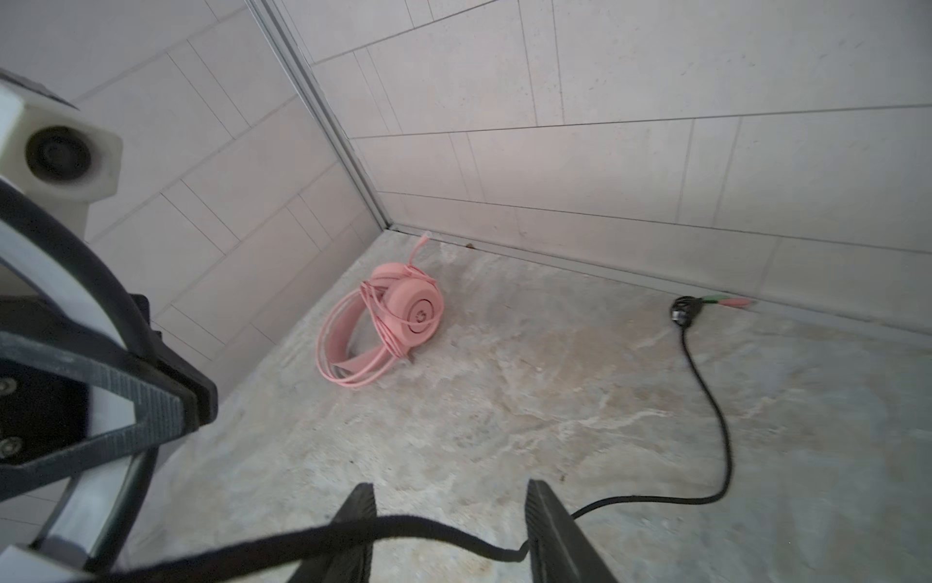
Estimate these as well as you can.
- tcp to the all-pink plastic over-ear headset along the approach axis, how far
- 37.6 centimetres from the fingertips.
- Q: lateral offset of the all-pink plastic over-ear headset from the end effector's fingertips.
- 6.7 centimetres to the left, roughly.
